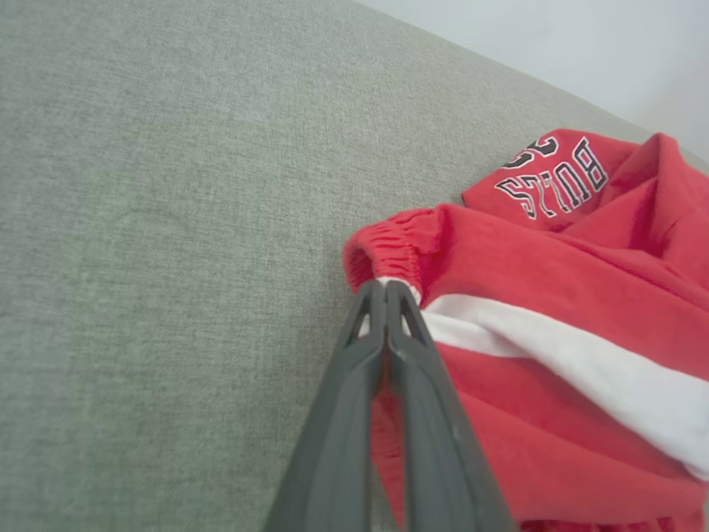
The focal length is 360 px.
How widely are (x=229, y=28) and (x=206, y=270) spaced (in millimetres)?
144

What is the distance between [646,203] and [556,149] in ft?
0.173

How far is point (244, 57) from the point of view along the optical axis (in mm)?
182

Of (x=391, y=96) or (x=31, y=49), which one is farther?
(x=391, y=96)

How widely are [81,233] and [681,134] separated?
3.062 ft

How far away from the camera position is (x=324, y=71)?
20.0 cm

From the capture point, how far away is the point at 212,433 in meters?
0.105

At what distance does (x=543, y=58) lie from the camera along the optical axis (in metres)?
0.516

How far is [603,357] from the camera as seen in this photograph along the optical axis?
10.7 cm

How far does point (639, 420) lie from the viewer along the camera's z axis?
105mm

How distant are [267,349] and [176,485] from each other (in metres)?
0.045

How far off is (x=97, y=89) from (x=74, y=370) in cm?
11.0

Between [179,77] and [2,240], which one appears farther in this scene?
[179,77]

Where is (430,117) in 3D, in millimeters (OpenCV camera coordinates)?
(47, -90, 216)

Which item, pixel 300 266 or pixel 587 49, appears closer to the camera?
pixel 300 266

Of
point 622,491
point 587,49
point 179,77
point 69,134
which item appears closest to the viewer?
point 622,491

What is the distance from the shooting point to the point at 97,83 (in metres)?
0.144

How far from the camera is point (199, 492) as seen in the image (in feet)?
0.321

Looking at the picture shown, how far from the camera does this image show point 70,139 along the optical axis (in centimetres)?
12.9

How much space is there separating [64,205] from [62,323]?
40mm

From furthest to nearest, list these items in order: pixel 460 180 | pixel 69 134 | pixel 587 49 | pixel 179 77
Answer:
pixel 587 49
pixel 460 180
pixel 179 77
pixel 69 134

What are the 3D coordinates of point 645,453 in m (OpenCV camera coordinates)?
(0.100, 0.065, 0.111)

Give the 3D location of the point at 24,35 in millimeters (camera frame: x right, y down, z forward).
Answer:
(-134, -94, 144)
